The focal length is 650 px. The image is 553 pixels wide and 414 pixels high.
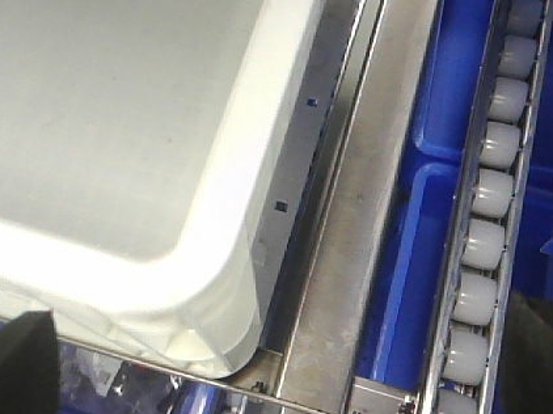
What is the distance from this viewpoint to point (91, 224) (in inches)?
15.24

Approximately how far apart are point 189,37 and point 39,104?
0.105 m

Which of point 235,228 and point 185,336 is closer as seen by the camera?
point 235,228

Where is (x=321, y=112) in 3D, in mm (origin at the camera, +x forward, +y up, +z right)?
(389, 57, 27)

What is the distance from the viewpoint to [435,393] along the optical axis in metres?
0.380

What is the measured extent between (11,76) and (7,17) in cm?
4.7

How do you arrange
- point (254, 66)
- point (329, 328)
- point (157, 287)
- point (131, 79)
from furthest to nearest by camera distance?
1. point (131, 79)
2. point (329, 328)
3. point (254, 66)
4. point (157, 287)

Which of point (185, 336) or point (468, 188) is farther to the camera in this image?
point (468, 188)

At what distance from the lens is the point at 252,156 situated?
18.8cm

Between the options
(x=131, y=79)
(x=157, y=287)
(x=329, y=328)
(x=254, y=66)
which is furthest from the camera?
(x=131, y=79)

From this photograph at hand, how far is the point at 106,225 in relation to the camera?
0.387m

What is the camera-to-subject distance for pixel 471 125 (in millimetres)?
444

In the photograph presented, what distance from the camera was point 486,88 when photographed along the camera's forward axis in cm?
45.2

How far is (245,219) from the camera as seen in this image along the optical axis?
0.184 meters

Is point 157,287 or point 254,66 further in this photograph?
point 254,66

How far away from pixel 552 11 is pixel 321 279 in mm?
278

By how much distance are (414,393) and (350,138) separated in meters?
0.156

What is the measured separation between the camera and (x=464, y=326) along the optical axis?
395 millimetres

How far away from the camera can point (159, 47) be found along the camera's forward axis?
1.409ft

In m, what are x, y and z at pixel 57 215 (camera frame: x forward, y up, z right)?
(0.390, -0.005, -0.130)

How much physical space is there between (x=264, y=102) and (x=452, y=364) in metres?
0.247

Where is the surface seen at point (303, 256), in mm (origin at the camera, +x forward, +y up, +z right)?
(381, -29, 16)

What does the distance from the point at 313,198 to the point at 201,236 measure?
0.734 feet
